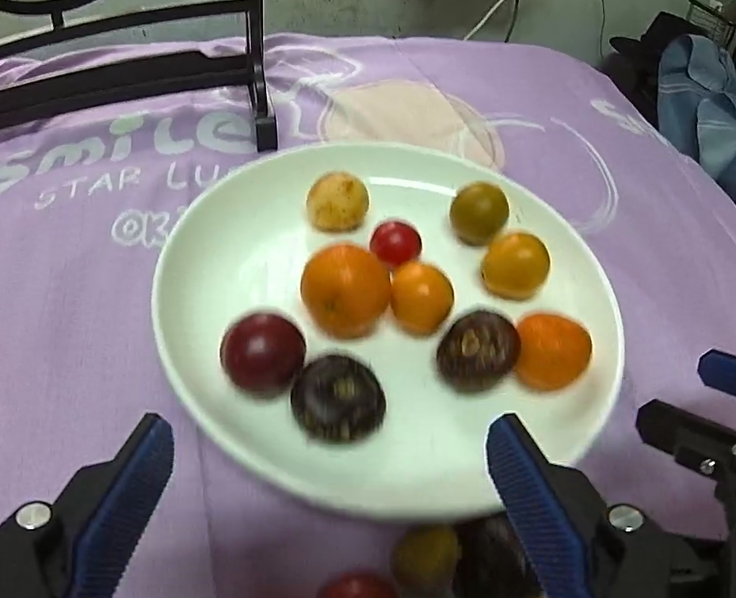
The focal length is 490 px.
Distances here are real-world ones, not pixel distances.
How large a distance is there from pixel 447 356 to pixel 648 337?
14.8 cm

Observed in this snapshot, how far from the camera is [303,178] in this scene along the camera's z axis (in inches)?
12.37

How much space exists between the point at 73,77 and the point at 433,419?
39.7 cm

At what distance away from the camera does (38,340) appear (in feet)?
0.751

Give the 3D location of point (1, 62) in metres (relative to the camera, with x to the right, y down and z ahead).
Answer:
(-0.449, -0.295, 0.424)

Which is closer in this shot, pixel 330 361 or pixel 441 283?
pixel 330 361

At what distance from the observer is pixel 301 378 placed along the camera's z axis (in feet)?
0.681

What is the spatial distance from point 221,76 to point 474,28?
85.9 cm

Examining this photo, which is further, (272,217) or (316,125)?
(316,125)

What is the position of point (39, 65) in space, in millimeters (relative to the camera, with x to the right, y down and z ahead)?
(-367, -266, 412)

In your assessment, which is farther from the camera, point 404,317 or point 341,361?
point 404,317

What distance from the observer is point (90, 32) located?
1.013ft

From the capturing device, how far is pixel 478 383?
0.225 meters

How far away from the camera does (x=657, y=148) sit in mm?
429

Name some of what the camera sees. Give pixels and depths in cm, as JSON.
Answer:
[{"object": "dark fruit", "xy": [491, 567], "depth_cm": 16.0}, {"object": "small red tomato", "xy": [396, 242], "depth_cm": 27.3}, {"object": "yellowish fruit", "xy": [428, 557], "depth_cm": 17.2}, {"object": "white plate", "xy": [249, 230], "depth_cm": 28.8}]

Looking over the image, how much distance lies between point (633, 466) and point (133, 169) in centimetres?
37.8

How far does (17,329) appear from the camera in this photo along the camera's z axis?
0.755ft

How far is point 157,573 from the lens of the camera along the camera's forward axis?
0.167 m
